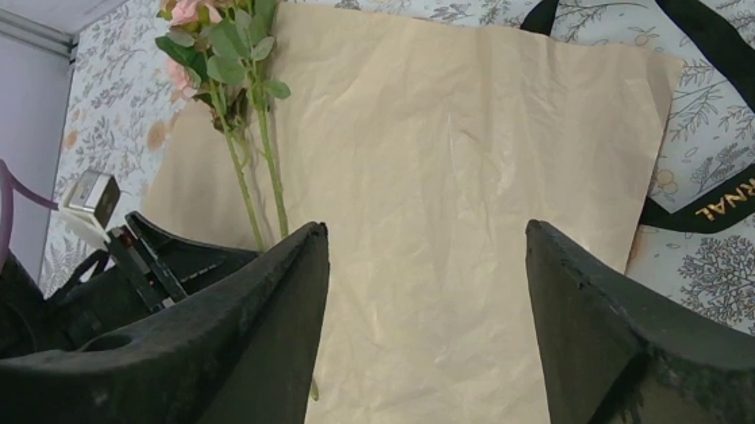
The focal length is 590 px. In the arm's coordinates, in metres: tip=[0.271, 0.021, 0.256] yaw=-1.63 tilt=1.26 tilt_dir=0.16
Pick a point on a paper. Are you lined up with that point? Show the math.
Paper: at (461, 131)
Going straight down, the gripper lands at: (664, 299)
Offset right in the image ~ -0.129 m
Offset up in the image ~ 0.130 m
Image right, in the arm's axes = (cos(yaw), sin(yaw)) = (cos(-1.63), sin(-1.63)) = (-0.059, -0.998)
Image up, in the arm's axes = (-sin(yaw), cos(yaw)) = (0.998, -0.059)
Move = offset right * image right + offset up * image up = -0.129 * (-0.059, -0.998) + 0.130 * (0.998, -0.059) = (0.137, 0.121) m
New position = tip + move = (0.271, 0.021) + (0.137, 0.121) = (0.408, 0.142) m
Distance to move = sqrt(0.137**2 + 0.121**2) = 0.183 m
Lined up (within 0.02 m)? 0.183 >= 0.02, so no
